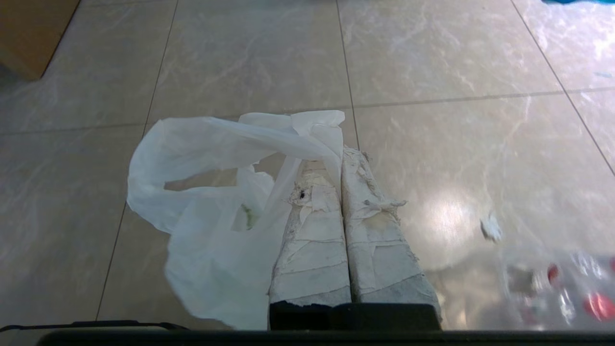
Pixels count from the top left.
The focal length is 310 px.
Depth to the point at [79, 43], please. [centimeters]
around 111.1 cm
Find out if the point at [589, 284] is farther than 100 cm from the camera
no
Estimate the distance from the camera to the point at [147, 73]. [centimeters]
around 101.7 cm
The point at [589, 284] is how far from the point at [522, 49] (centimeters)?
around 71.5 cm
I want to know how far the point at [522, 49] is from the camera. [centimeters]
around 96.9 cm
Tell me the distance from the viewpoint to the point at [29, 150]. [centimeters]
around 88.9 cm
